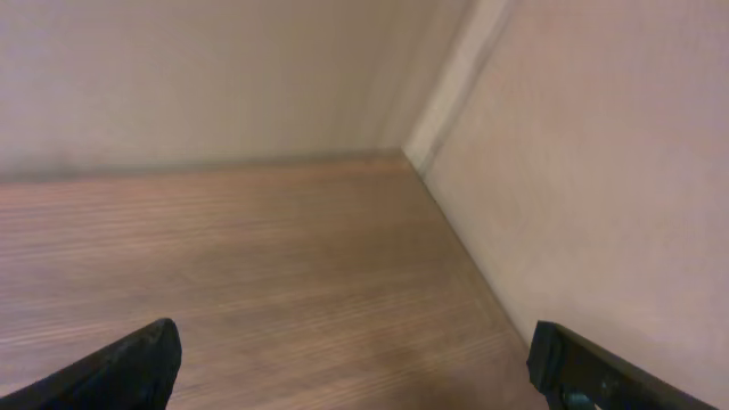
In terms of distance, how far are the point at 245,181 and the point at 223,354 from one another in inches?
5.38

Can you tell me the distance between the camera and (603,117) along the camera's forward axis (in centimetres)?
20.2

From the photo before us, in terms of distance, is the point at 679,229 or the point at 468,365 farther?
the point at 468,365

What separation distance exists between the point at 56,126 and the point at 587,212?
33.2cm

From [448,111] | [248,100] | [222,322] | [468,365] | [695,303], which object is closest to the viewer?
[695,303]

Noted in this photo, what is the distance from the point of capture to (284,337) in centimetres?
22.5

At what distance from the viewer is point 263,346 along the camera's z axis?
21.8cm

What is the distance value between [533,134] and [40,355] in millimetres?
309

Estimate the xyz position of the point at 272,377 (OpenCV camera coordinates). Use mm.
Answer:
(-50, 98, 209)

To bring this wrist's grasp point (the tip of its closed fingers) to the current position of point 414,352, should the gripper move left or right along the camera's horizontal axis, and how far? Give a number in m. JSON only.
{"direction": "right", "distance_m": 0.035}

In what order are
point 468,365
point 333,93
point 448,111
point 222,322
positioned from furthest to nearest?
point 448,111 > point 333,93 > point 468,365 > point 222,322

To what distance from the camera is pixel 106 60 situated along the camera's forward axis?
0.214 metres

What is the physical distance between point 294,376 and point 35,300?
14.9 cm

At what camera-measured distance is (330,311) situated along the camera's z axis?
9.59 inches

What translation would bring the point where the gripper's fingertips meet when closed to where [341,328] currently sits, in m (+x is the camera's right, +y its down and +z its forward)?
(-0.012, 0.045, 0.143)

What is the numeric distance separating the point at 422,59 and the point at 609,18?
131 millimetres

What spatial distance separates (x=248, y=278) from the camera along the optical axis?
244 millimetres

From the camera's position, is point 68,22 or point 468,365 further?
point 468,365

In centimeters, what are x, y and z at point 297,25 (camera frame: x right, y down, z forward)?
(-4.1, -11.6, 23.9)

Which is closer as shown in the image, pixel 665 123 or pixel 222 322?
pixel 665 123

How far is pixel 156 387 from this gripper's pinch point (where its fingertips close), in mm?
49

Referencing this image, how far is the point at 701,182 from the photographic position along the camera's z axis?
0.168m

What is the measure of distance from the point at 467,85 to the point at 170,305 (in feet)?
0.855

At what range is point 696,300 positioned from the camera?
0.573 feet

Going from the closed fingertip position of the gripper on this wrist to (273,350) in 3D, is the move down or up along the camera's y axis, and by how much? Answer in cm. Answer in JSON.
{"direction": "down", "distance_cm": 5.2}

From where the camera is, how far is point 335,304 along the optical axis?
248mm

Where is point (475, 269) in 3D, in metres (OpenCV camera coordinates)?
(0.094, 0.053, 0.301)
